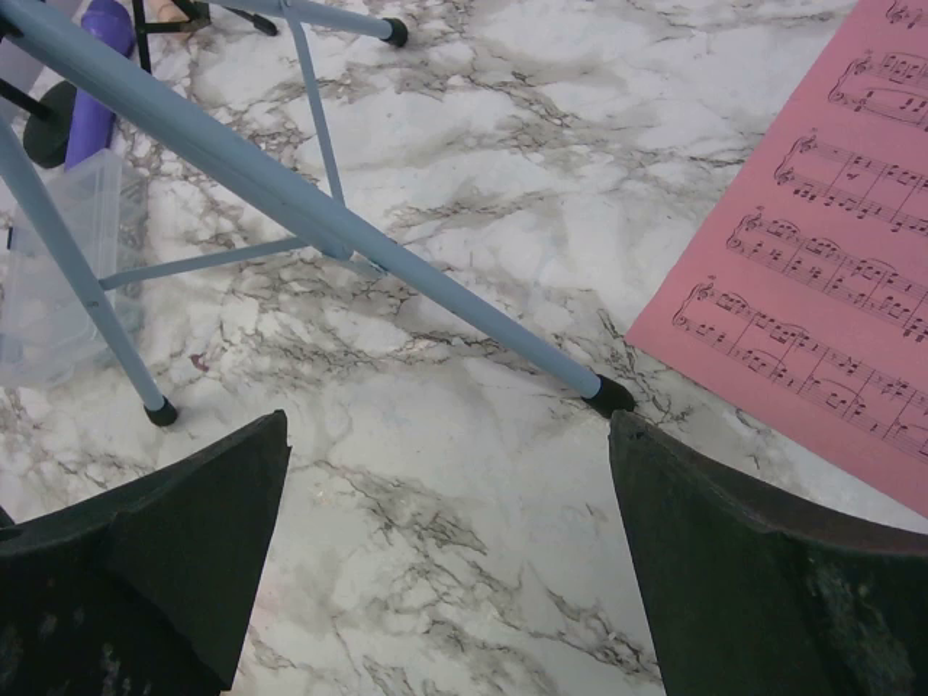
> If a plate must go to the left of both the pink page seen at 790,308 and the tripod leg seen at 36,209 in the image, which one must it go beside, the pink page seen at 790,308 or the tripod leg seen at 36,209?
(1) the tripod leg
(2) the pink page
1
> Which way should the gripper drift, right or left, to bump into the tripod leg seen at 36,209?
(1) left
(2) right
1
